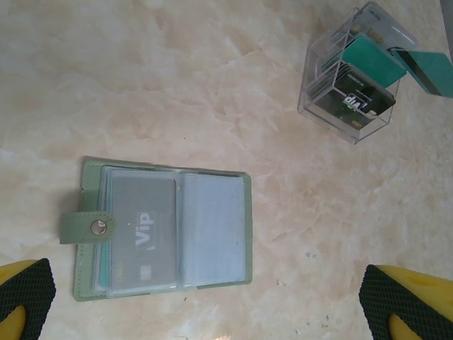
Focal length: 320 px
[request] Looking from the camera, should the label 'the single card located at 142,237 is on the right of the loose card located at 428,72' be rejected?
[reply] yes
[request] A vertical line starts at the photo's centre and slides sideways. To cross the single card located at 142,237 before reaching a side edge, which way should it slide, right or left?
[reply] left
[request] Turned upside down by a half turn, would the image show the box located at 311,96 in its left half?
[reply] yes
[request] Which of the loose card located at 428,72 or the single card located at 142,237 survives longer if the picture is cropped downward from its top?
[reply] the single card
